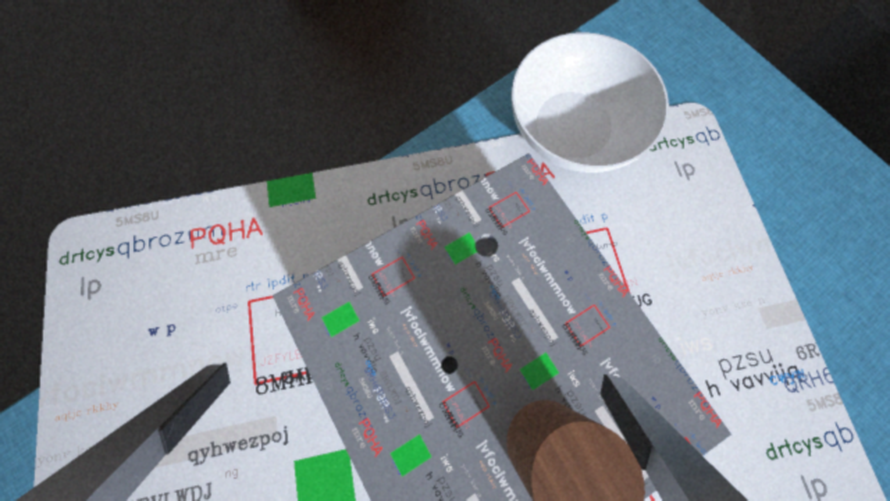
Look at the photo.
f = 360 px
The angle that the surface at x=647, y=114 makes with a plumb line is 32 deg.
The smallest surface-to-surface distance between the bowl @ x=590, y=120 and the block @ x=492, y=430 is 1.1 inches.
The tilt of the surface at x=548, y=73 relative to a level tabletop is 46 deg.
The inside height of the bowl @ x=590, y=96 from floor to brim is 1.3 inches.
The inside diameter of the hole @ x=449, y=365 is 0.3 inches.
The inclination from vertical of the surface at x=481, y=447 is 90 deg.
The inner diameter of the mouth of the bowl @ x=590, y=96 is 4.2 inches.
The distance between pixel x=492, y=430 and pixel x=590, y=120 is 9.5 inches.
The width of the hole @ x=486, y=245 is 0.5 inches.
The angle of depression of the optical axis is 76 deg.
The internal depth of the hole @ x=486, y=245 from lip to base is 0.3 inches.
